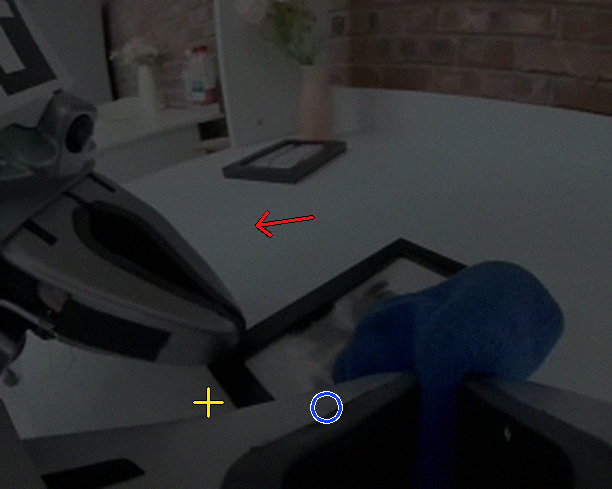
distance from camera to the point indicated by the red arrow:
32.0 cm
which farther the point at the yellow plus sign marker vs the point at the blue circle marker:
the point at the yellow plus sign marker
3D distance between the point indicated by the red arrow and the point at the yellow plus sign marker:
18.4 cm
